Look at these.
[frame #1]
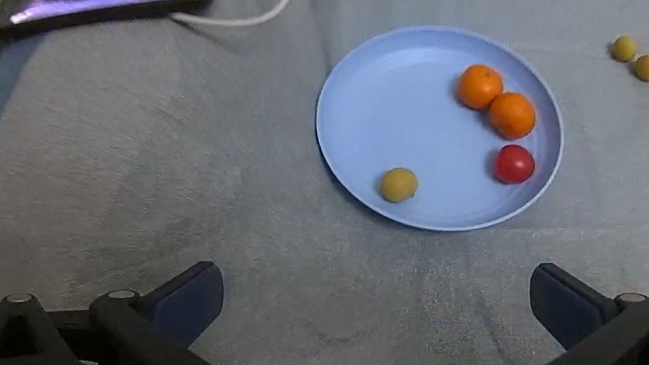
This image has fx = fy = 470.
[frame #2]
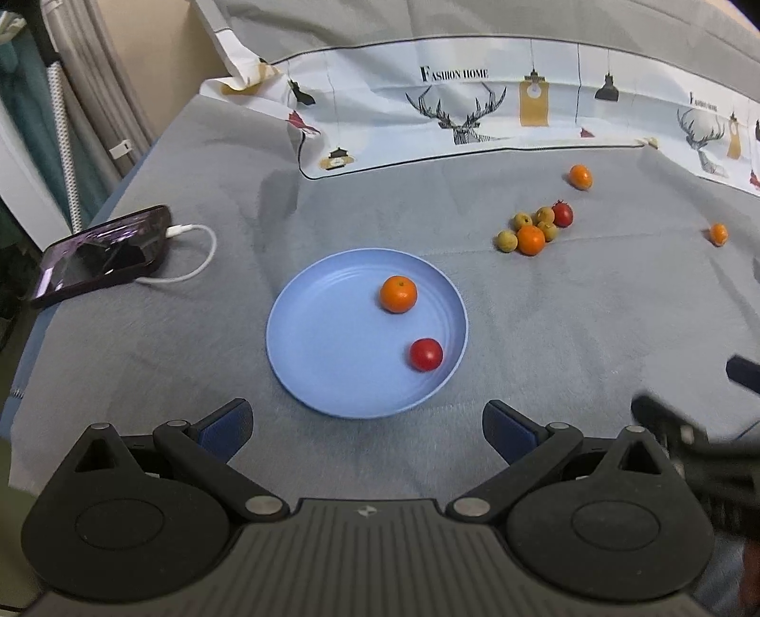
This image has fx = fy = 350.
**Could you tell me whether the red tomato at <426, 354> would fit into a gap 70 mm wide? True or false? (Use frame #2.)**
True

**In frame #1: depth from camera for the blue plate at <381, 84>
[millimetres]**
Around 401 mm

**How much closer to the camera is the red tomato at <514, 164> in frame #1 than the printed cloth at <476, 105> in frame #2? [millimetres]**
198 mm

